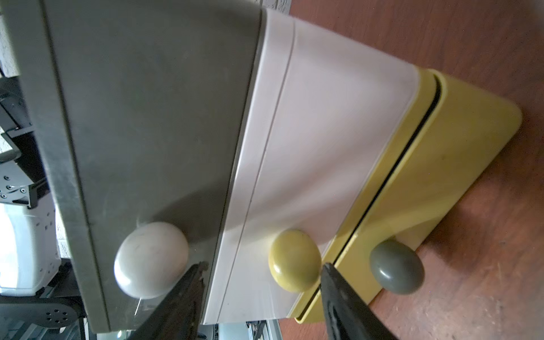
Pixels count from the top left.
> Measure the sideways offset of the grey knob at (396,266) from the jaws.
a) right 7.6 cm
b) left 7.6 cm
a) right 7.6 cm
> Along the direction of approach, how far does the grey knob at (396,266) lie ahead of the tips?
1.2 cm
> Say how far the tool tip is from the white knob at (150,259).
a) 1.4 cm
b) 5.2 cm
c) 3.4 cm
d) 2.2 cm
b) 5.2 cm
